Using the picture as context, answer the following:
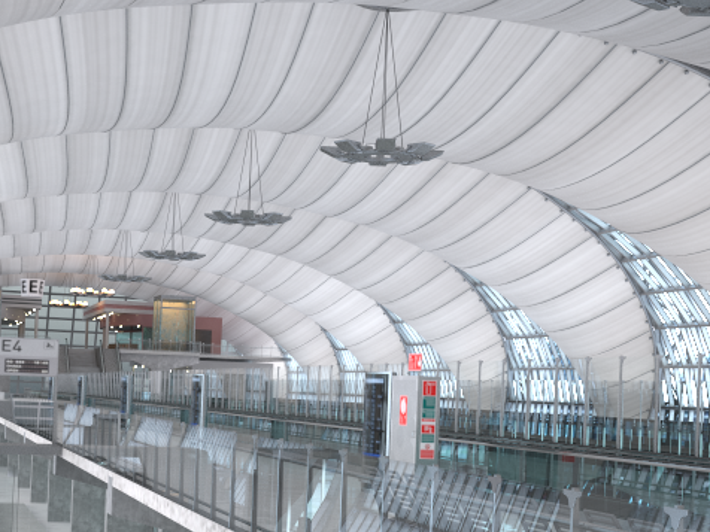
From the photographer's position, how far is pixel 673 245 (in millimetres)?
56990

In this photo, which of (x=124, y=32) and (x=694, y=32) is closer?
(x=694, y=32)

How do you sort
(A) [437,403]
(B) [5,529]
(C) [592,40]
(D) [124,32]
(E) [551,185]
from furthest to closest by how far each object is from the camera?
(E) [551,185] → (B) [5,529] → (C) [592,40] → (D) [124,32] → (A) [437,403]

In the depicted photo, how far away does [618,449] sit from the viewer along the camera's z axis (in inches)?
718

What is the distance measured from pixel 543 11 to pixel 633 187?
18.6 m

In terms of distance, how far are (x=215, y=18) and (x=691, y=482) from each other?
1275 inches

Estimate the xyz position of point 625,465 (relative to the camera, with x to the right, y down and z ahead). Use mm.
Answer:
(3160, 2346, 15605)

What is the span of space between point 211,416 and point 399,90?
16772 mm

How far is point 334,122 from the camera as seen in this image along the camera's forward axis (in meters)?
51.7

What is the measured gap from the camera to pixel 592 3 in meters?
35.5

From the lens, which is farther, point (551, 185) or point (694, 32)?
point (551, 185)

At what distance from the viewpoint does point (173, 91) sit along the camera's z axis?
4723 cm

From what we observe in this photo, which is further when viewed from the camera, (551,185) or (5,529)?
(551,185)

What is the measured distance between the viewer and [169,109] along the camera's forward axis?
160 feet

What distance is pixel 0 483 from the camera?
50.3 metres

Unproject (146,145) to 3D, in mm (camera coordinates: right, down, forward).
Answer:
(-9945, -5748, 63278)

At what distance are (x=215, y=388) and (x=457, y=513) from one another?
3594cm

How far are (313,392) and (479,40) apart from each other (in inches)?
717

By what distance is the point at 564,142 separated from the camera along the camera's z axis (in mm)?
51843

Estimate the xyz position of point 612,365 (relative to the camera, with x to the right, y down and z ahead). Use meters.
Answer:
(3.66, 1.44, 19.15)

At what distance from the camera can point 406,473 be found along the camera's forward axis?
9216 millimetres

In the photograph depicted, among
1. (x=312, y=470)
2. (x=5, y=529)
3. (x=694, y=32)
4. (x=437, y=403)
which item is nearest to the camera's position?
(x=312, y=470)

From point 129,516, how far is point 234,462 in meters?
9.38
